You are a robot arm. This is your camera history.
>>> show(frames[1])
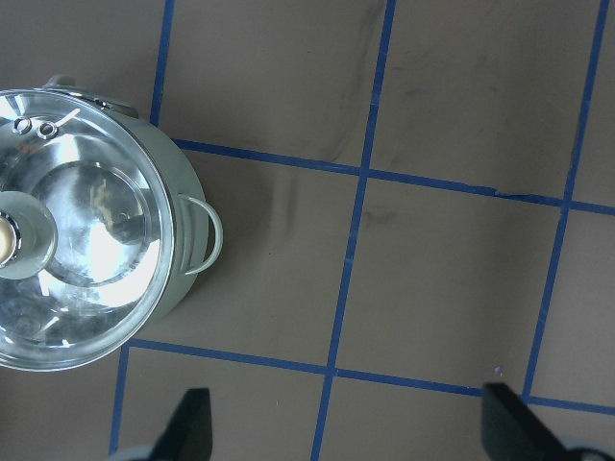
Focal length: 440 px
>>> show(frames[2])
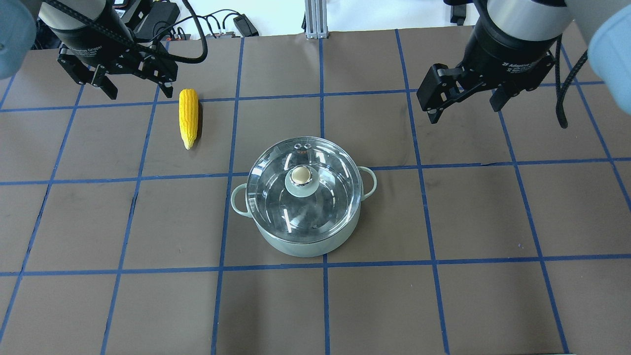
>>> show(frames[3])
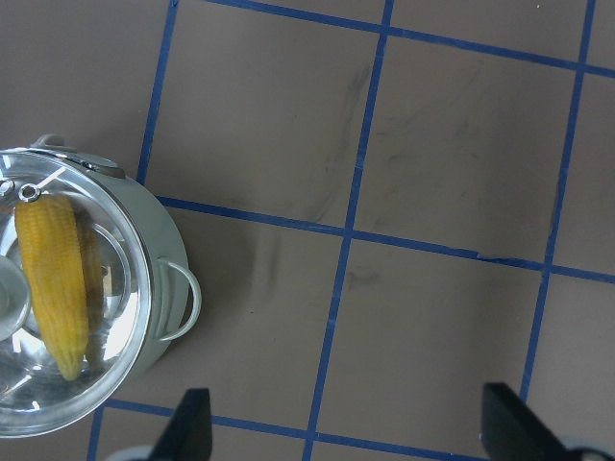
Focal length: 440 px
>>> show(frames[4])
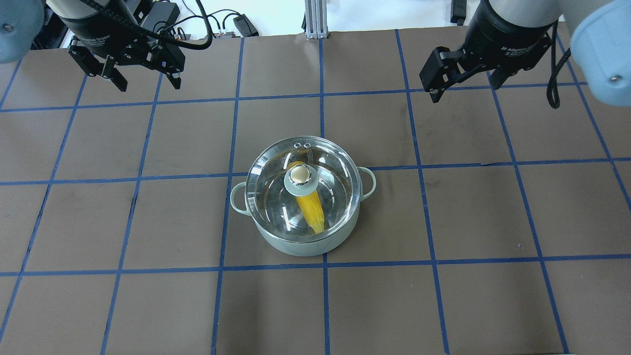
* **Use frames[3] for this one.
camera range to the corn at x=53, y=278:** 412 mm
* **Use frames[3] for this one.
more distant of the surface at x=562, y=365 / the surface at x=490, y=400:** The surface at x=562, y=365
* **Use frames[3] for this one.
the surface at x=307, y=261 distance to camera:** 511 mm
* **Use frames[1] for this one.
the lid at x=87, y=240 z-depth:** 443 mm
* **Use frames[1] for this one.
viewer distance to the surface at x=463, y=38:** 493 mm
